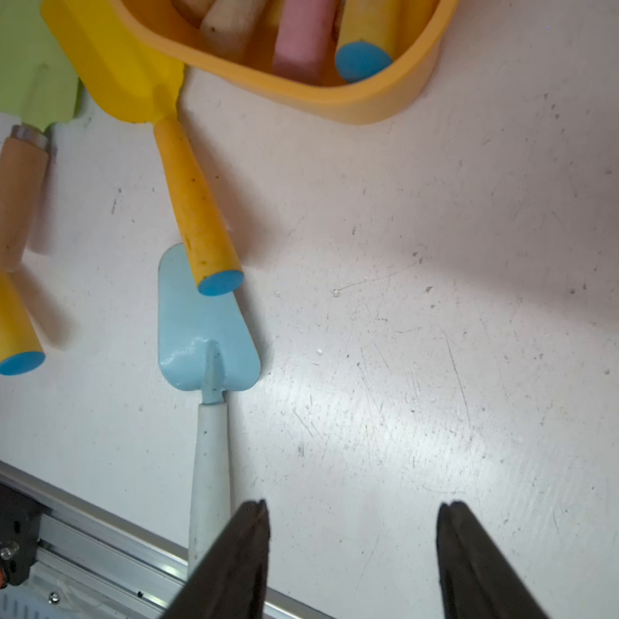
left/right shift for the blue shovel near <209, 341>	left: 9.9 centimetres
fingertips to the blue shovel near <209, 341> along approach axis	14.0 centimetres
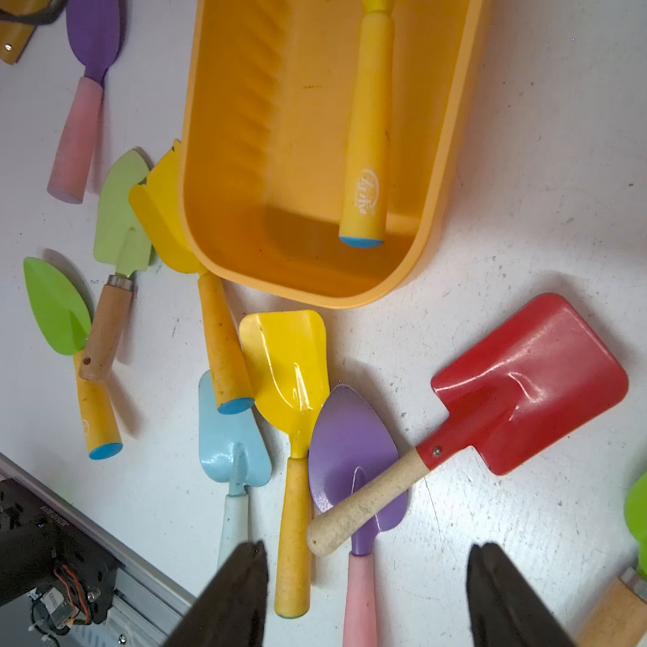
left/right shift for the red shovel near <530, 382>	right: 8.6 centimetres
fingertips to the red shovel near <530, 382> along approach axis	12.7 centimetres
